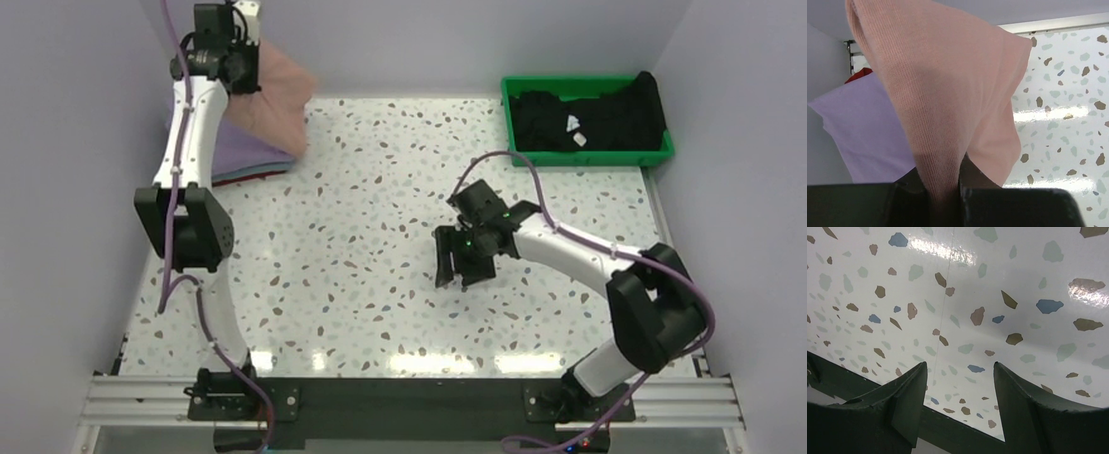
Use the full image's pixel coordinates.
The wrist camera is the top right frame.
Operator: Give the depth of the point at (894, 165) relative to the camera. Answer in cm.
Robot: It's about 30.1 cm away.
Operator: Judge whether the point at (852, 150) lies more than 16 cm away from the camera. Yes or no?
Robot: Yes
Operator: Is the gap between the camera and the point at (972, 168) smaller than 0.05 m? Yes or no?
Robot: No
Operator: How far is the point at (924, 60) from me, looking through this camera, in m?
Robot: It's about 0.075 m away.
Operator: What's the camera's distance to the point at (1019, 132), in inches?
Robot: Close to 14.1 in.
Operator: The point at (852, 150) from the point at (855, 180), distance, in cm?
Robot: 5.1 cm
